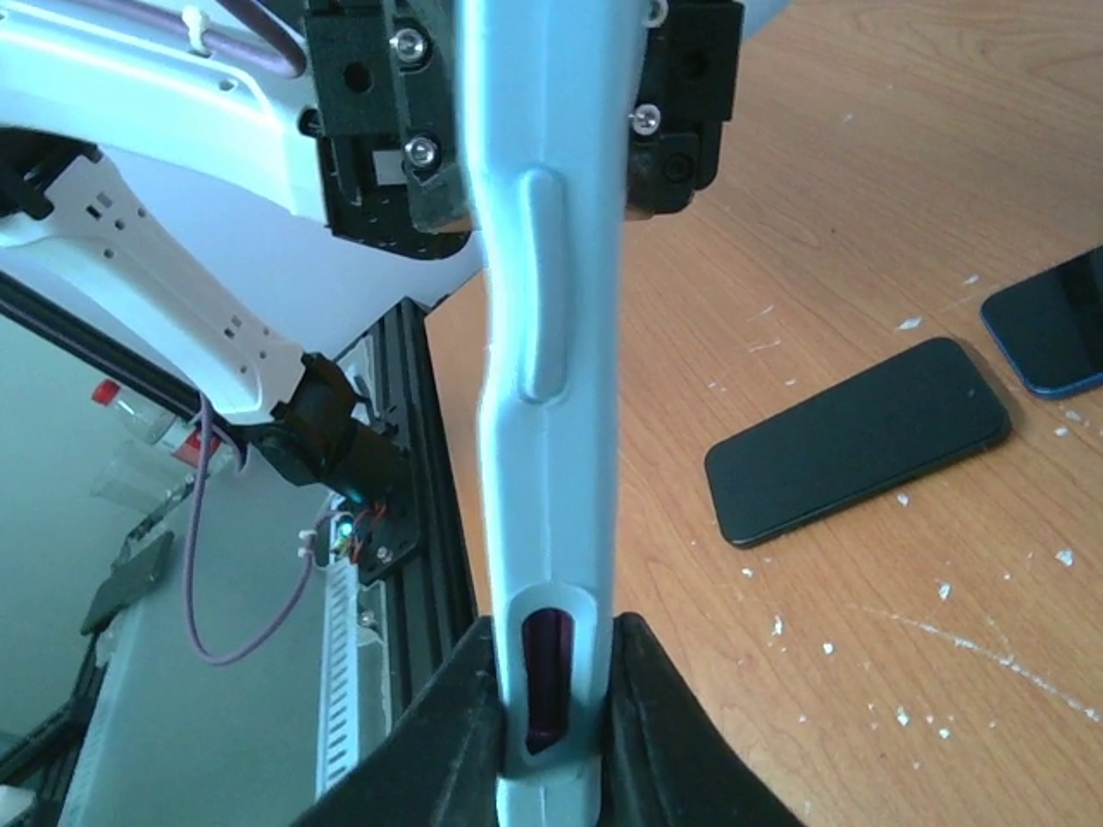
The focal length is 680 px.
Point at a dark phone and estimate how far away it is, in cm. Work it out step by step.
Pixel: (914, 414)
Endpoints: (717, 511), (983, 381)
Apparent size = sqrt((983 - 717)^2 + (511 - 381)^2) = 296 px
Real size ≈ 14.5 cm
Depth = focal length * real size / apparent size = 680 * 14.5 / 296 = 33.3 cm
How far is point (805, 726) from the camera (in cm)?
29.4
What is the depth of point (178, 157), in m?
0.295
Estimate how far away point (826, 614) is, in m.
0.315
